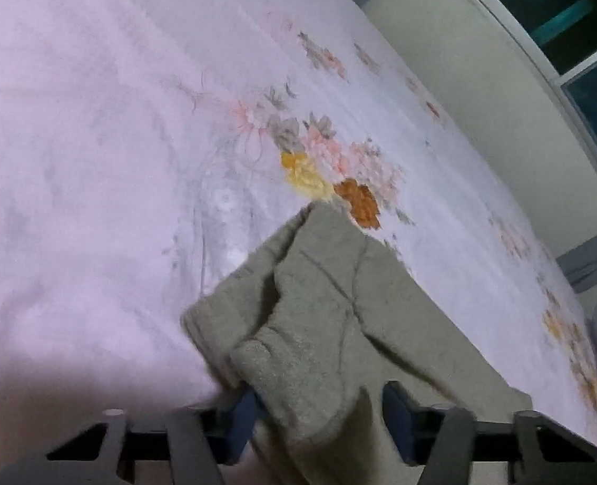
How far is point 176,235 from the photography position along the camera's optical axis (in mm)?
200

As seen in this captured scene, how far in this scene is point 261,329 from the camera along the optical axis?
0.17 meters

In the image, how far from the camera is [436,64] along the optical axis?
1.46 m

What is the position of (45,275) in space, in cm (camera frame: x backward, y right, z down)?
(-13.7, -10.2, 1.0)

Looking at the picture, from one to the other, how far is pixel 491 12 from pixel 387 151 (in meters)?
1.35

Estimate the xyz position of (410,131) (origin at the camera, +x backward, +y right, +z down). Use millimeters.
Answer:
(-652, 190, -197)

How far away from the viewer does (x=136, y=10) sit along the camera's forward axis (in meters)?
0.29

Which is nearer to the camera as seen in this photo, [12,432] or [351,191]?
[12,432]

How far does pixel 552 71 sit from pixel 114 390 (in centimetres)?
184.7

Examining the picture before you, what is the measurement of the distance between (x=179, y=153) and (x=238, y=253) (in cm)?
7.5

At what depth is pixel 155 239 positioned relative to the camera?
0.620ft

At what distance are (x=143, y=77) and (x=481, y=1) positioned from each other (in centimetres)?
162.2

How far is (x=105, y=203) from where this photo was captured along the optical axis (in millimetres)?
178

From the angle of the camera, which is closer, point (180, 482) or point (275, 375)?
point (180, 482)

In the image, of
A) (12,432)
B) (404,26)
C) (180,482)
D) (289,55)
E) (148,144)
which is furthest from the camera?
(404,26)

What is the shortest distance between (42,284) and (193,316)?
0.07m

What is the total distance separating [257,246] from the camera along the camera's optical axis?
239mm

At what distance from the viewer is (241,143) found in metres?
0.29

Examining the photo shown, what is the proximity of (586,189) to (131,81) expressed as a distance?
6.195 feet

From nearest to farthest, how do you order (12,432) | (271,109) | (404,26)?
(12,432) < (271,109) < (404,26)

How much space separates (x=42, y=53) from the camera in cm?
19.2

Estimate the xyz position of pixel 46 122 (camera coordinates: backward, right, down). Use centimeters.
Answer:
(-17.3, -13.3, -6.8)

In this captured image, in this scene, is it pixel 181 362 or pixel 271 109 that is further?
pixel 271 109
